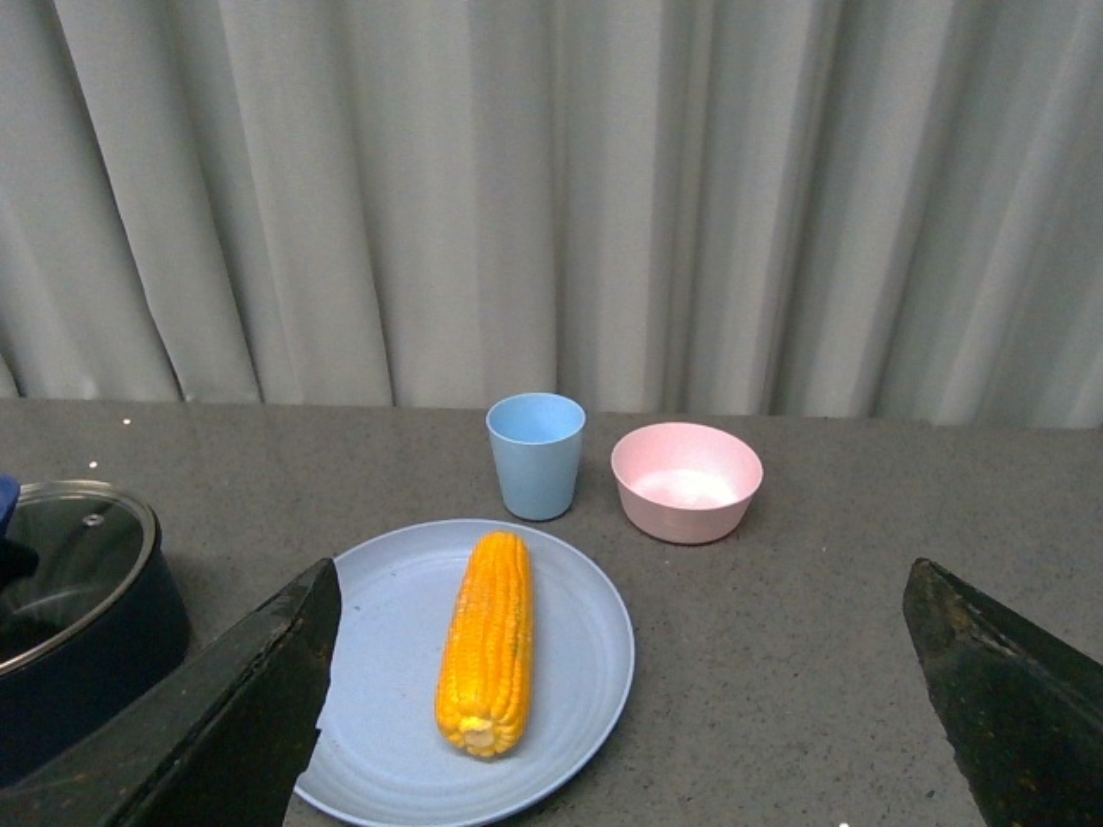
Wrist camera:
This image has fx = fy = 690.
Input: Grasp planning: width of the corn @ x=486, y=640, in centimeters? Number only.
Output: 5.1
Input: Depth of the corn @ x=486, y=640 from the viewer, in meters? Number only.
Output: 0.385
